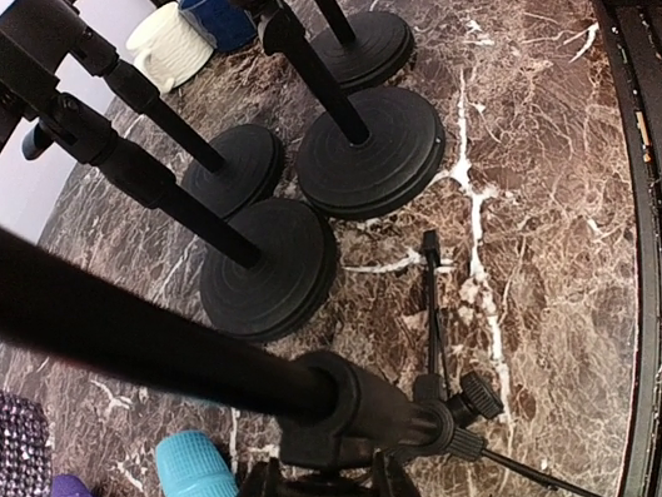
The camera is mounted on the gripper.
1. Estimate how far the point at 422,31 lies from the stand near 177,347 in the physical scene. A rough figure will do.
It comes to 387 millimetres.
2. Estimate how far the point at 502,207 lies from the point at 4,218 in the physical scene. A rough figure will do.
It comes to 657 millimetres.
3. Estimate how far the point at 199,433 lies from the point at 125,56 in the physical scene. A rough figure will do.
It comes to 722 millimetres.
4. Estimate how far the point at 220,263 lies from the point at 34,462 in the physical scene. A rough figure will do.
It comes to 235 millimetres.
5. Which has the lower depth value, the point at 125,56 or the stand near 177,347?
The stand near 177,347 is closest.
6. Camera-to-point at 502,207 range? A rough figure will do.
Looks like 246 millimetres.
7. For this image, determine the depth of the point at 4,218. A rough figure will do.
Estimated at 518 millimetres.
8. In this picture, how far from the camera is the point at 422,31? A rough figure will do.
Roughly 355 millimetres.
